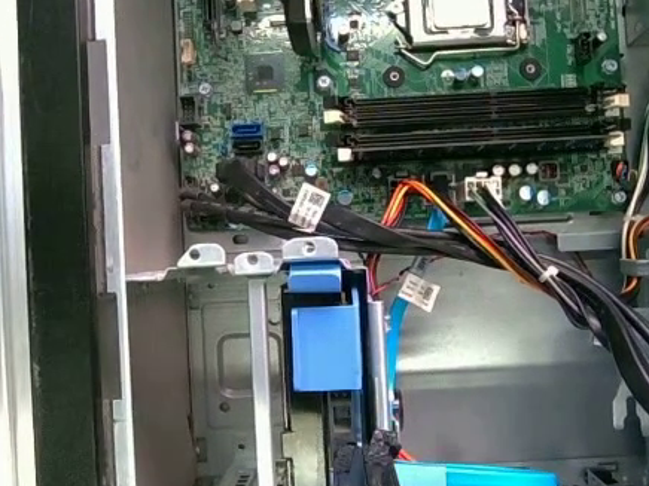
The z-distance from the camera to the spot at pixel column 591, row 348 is 33.5 cm.
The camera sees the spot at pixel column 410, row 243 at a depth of 26.3 cm.
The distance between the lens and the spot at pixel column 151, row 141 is 27.1 cm.
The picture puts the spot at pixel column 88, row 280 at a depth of 16.8 cm.
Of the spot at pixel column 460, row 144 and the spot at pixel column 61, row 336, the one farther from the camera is the spot at pixel column 460, row 144.
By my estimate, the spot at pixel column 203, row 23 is 32.6 cm from the camera.
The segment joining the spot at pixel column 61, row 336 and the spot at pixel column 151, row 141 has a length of 12.7 cm.
